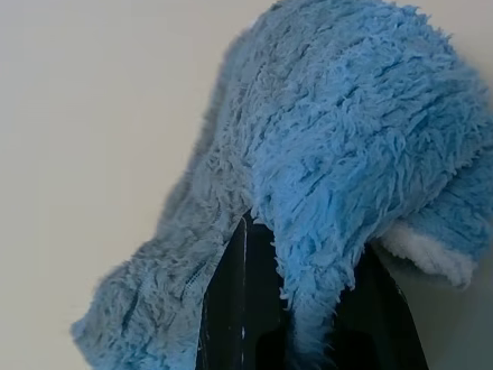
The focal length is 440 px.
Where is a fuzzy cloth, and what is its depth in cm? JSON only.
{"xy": [355, 165], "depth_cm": 8.6}
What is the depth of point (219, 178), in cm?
12.6
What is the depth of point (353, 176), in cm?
8.6
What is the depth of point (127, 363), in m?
0.12
